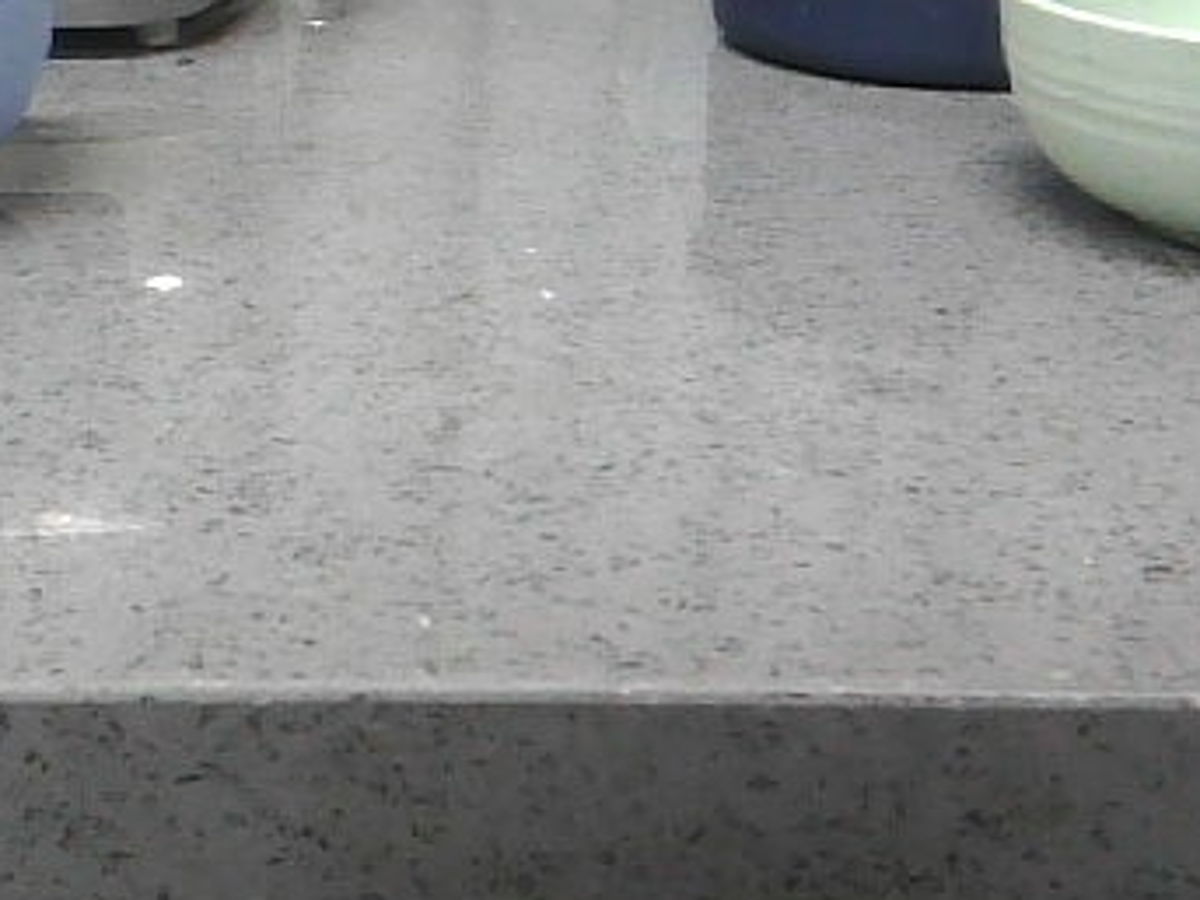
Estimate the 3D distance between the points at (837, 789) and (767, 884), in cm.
1.9
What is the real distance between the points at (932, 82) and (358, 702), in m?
0.363
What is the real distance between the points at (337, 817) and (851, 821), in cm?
7.5
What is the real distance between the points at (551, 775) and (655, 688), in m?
0.020
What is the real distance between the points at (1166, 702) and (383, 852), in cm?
11.5
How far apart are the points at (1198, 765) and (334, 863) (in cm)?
12.6
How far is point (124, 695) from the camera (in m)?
0.244
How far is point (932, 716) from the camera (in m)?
0.245
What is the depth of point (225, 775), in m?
0.249
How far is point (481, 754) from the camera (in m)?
0.247
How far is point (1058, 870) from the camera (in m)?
0.255
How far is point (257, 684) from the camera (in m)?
0.245
